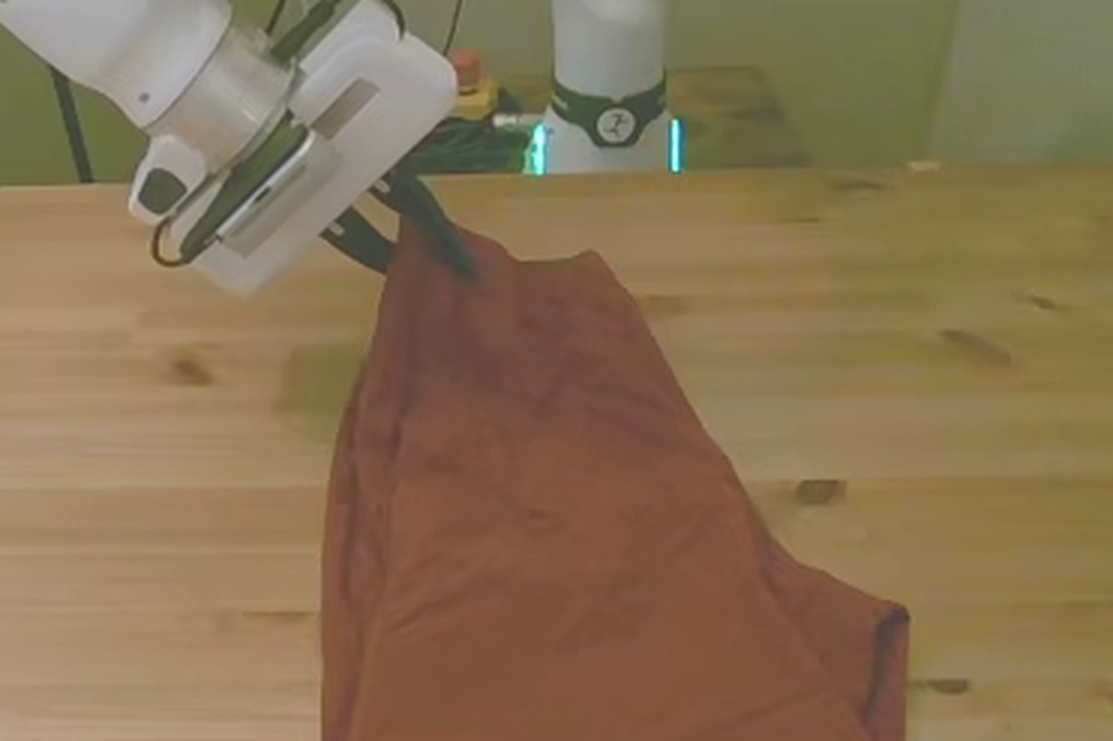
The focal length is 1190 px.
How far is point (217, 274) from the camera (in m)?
0.741
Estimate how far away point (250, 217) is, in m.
0.719
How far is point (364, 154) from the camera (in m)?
0.694
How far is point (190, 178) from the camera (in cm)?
68.0
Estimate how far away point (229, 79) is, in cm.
64.4
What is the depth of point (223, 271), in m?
0.741
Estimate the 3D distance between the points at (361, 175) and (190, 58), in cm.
12.5
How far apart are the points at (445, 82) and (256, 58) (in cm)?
10.6
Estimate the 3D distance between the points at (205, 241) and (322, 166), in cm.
9.1
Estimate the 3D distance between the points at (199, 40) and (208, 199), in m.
0.104
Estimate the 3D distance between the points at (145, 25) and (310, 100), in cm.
10.1
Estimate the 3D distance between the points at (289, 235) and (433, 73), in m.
0.139
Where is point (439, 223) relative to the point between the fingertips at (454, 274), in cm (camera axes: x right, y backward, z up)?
-1.0, 3.2, 3.2
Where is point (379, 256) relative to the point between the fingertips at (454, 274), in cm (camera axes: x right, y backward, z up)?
-4.8, 2.4, 1.2
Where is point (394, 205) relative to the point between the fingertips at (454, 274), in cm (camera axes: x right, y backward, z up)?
-3.7, 4.7, 4.3
